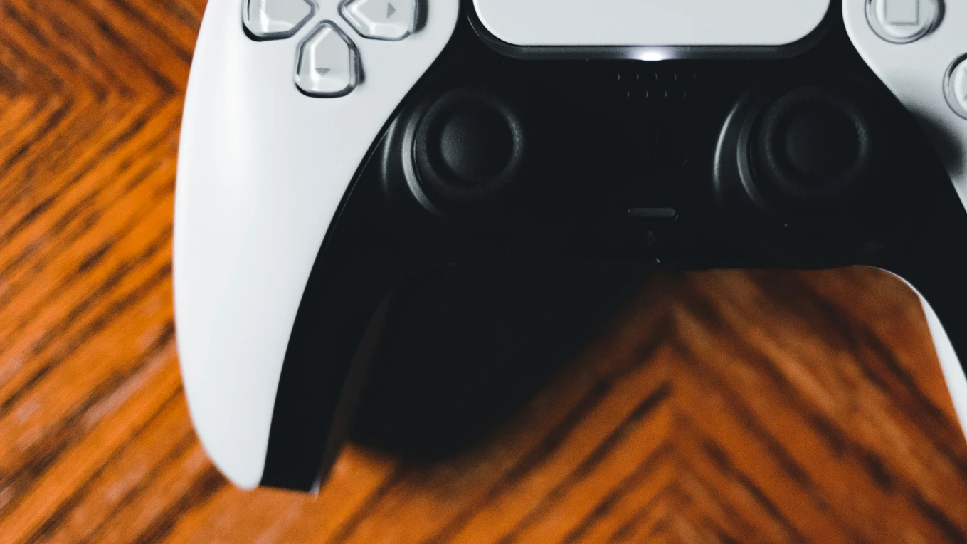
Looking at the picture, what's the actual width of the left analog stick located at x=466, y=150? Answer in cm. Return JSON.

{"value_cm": 2.0}

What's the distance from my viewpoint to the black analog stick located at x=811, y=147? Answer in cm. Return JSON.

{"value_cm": 19.5}

